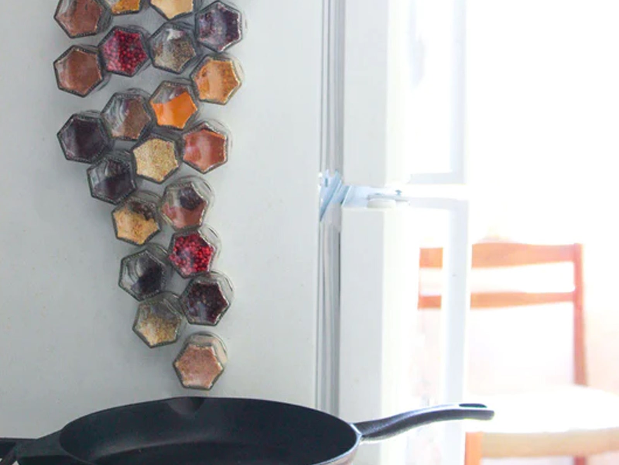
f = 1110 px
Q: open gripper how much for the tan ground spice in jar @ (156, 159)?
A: About 4.2 cm
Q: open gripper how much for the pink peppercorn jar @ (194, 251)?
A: About 4.8 cm
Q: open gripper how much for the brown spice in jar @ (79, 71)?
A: About 4.7 cm
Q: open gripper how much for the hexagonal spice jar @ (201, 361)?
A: About 4.6 cm
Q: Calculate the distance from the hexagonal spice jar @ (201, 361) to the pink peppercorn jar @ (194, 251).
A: About 10.7 cm
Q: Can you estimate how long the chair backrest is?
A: About 42.6 cm
